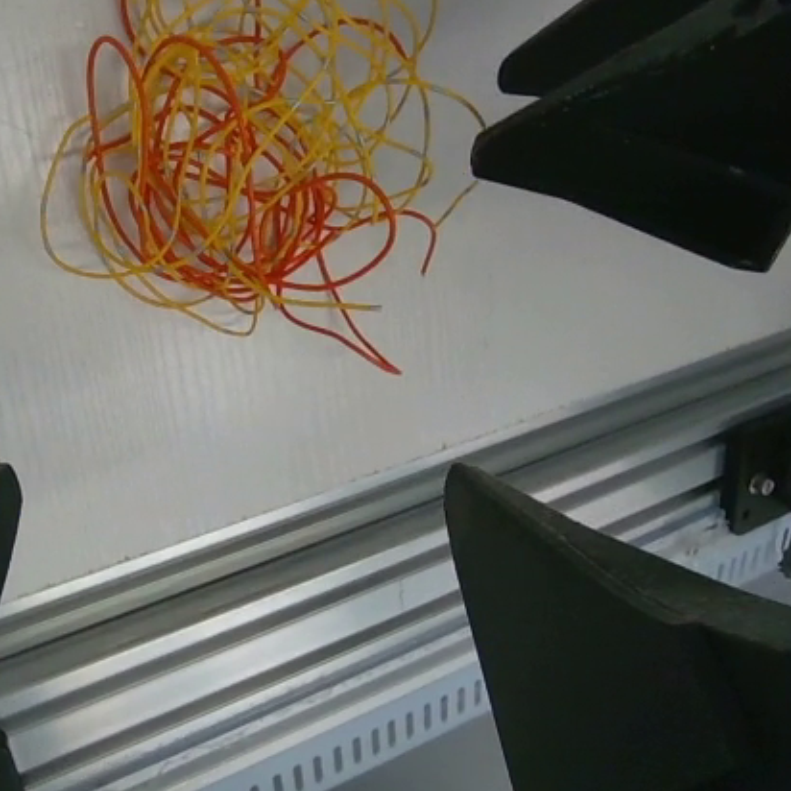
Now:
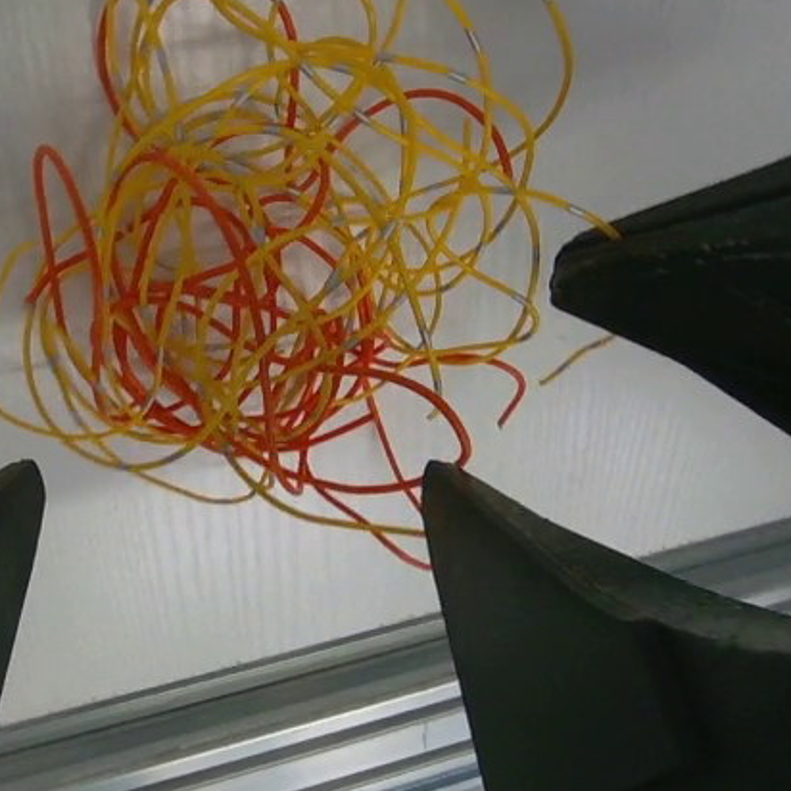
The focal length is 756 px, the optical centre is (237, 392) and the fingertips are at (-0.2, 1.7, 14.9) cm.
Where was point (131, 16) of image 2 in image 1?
out of view
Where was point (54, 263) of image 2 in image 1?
[101, 132]
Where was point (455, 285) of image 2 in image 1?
[373, 151]
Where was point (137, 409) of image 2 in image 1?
[162, 253]
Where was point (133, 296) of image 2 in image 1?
[158, 155]
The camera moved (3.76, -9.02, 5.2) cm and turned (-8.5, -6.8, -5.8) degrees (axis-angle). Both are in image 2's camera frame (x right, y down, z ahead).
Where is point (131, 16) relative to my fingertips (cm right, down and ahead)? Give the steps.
In image 1: out of view, so can't triangulate
Depth ≈ 15.9 cm
Right of the camera = (x - centre x) × depth / focal length = (131 - 237) × 15.9 / 756 = -2.2 cm
Down from the camera = (y - centre y) × depth / focal length = (16 - 392) × 15.9 / 756 = -7.9 cm
Offset = (right, down, depth) - fingertips = (-2.2, -7.9, 15.9) - (-0.2, 1.7, 14.9) = (-2.0, -9.6, 1.0) cm
Would closing now pinch that exact spot? no
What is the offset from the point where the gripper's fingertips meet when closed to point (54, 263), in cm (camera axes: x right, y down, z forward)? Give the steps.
In image 1: (101, 132)
Lens distortion: small
With the camera's turn undone = (101, 132) rotated by (8.5, 6.8, 5.8) degrees = (220, -6)
Disparity in y = -6 - 263 = -269 px
Pixels from centre = -6 - 392 = -398 px
Depth = (focal length × move down - pixels from centre × move ahead) / disparity = (756 × (-9.02) - (-398) × 5.2) / (-269) = (-6819.12 - (-2069.6)) / (-269) = -4749.52 / (-269) = 17.7 cm
Right of the camera = (x - centre x) × depth / focal length = (54 - 237) × 17.7 / 756 = -4.3 cm
Down from the camera = (y - centre y) × depth / focal length = (263 - 392) × 17.7 / 756 = -3.0 cm
Offset = (right, down, depth) - fingertips = (-4.3, -3.0, 17.7) - (-0.2, 1.7, 14.9) = (-4.1, -4.7, 2.8) cm
Would closing now pinch that exact spot? no
